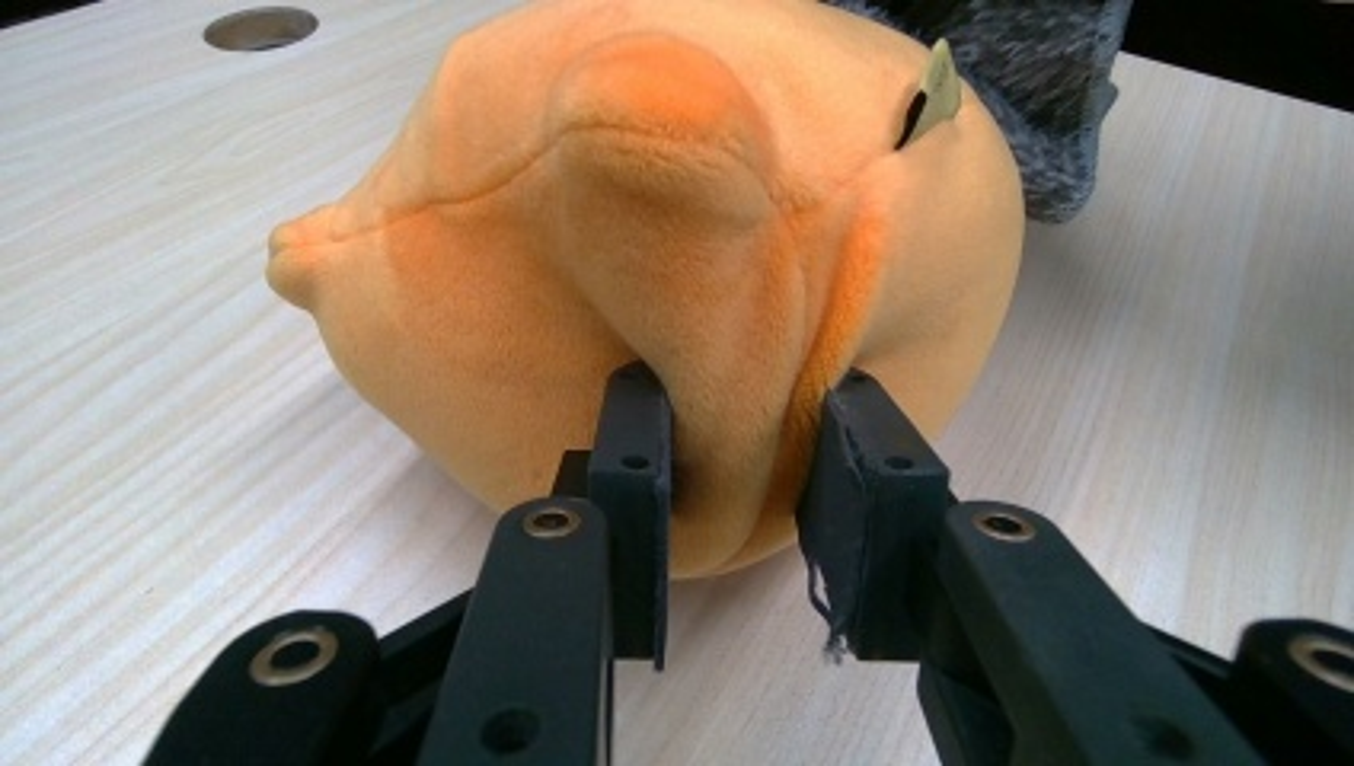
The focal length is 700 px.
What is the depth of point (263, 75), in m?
0.298
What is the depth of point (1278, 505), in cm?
17.4
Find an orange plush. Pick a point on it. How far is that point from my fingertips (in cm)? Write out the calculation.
Where the fingertips would meet: at (736, 429), depth ~ 11.4 cm
Orange plush: at (646, 196), depth ~ 7.7 cm
Ahead = object depth - fingertip depth = 7.7 - 11.4 = -3.7 cm
Right of the fingertips ~ -1.3 cm
Down from the fingertips ~ -2.8 cm
Total distance = sqrt(ahead**2 + right**2 + down**2) = sqrt((-3.7)**2 + (-1.3)**2 + (-2.8)**2) = 4.8 cm
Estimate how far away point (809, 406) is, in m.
0.092
